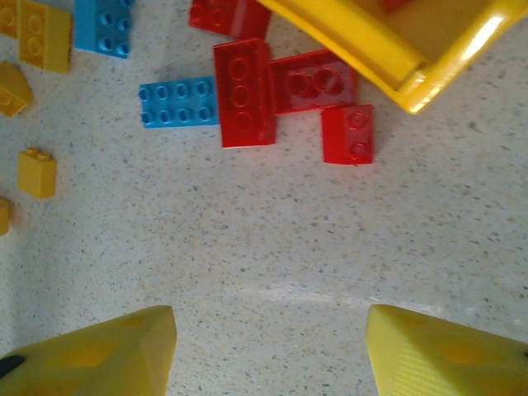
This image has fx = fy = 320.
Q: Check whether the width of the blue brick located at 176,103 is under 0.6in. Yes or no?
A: No.
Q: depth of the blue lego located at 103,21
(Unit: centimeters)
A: 22.2cm.
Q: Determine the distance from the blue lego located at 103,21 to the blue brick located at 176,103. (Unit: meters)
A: 0.078m.
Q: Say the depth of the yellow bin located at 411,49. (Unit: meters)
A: 0.146m.
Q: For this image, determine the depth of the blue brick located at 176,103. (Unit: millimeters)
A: 222mm.
